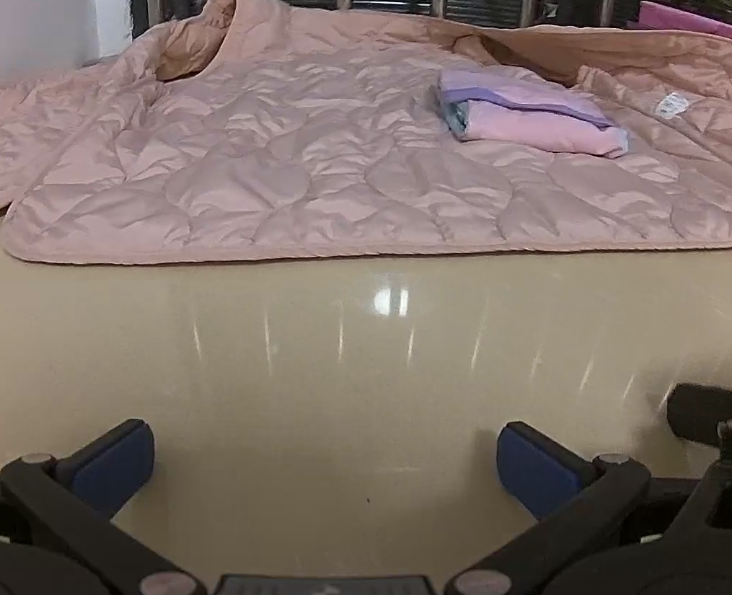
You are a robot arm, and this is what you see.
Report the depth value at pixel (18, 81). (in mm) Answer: 509
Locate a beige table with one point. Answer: (329, 353)
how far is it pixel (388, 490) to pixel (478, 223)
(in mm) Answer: 157
